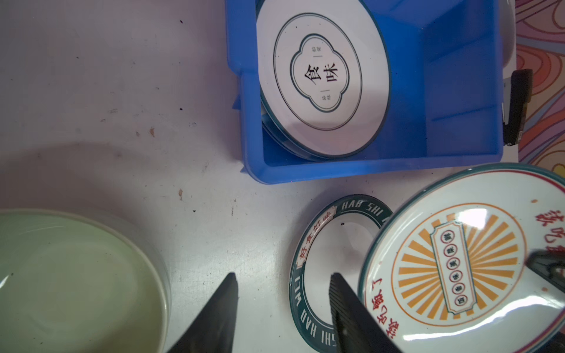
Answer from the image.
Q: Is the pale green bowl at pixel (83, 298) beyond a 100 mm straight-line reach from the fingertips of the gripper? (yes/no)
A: yes
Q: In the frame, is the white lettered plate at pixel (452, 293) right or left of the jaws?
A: right
